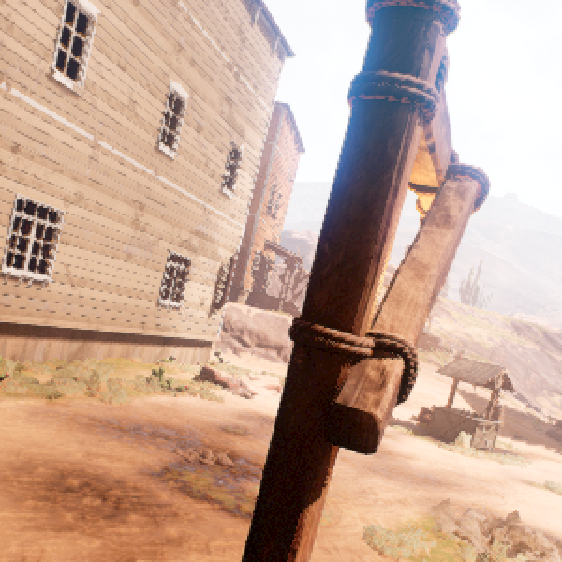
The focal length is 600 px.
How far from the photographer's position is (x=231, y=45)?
60.1ft

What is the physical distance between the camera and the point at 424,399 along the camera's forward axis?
78.3 ft

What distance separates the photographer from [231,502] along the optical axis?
6782 millimetres

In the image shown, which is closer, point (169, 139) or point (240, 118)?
point (169, 139)

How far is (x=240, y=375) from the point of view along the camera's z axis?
1922cm

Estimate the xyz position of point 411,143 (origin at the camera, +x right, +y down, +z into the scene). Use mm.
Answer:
(318, -325, 1564)

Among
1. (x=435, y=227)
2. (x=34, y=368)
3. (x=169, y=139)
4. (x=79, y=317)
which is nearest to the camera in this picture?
(x=435, y=227)

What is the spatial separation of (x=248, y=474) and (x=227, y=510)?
170 cm

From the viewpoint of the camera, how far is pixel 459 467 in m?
12.6

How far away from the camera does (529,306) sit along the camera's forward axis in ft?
266

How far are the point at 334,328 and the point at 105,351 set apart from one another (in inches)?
575

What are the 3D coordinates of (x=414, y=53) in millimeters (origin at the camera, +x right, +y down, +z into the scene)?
(320, -535, 1568)

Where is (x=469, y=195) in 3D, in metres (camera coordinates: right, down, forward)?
(0.69, -0.30, 2.33)

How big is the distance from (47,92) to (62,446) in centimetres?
741

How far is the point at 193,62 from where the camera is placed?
16.6m

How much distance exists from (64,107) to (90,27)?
5.69ft

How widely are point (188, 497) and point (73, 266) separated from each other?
321 inches

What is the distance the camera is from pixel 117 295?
1513 cm

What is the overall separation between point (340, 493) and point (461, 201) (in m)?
6.89

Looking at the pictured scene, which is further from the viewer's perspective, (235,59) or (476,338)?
(476,338)

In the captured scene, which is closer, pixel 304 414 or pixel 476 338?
pixel 304 414

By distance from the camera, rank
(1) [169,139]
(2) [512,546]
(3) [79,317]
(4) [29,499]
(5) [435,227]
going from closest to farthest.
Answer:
(5) [435,227], (4) [29,499], (2) [512,546], (3) [79,317], (1) [169,139]

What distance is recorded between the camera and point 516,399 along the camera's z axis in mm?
36274
